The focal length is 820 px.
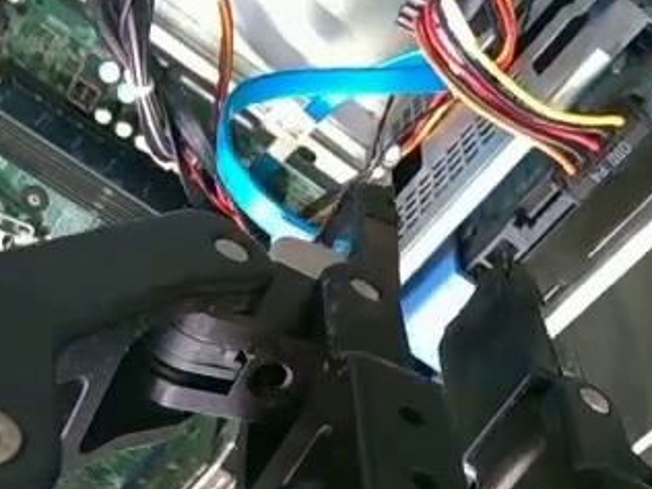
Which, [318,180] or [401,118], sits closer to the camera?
[401,118]

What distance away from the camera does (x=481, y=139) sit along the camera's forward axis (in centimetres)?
22.6

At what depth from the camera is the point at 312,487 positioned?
81mm

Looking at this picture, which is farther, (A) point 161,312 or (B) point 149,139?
(B) point 149,139

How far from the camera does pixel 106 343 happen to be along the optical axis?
8.8cm

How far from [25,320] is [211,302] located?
26mm

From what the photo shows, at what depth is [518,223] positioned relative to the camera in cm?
20.1

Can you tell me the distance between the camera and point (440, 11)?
0.631 feet

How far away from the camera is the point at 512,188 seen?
21.3cm

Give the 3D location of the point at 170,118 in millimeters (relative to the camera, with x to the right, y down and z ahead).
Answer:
(-52, -42, 282)

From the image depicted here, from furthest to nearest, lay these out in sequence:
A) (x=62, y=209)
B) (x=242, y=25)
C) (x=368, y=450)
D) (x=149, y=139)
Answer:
(x=62, y=209)
(x=242, y=25)
(x=149, y=139)
(x=368, y=450)

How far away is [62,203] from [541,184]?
0.231 metres

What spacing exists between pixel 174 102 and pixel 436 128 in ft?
0.286

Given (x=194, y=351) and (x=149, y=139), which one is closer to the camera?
(x=194, y=351)

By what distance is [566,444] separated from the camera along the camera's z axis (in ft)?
0.342

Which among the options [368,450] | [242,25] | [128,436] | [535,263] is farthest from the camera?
[242,25]

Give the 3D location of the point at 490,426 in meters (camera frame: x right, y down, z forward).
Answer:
(0.025, 0.028, 0.122)

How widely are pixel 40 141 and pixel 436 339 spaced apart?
18.2cm

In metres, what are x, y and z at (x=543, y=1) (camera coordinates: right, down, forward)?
(0.067, -0.074, 0.254)

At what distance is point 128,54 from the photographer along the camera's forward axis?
10.28 inches

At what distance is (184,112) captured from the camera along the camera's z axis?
11.04 inches

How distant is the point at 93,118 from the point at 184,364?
25.0cm

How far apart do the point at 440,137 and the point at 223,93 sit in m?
0.087
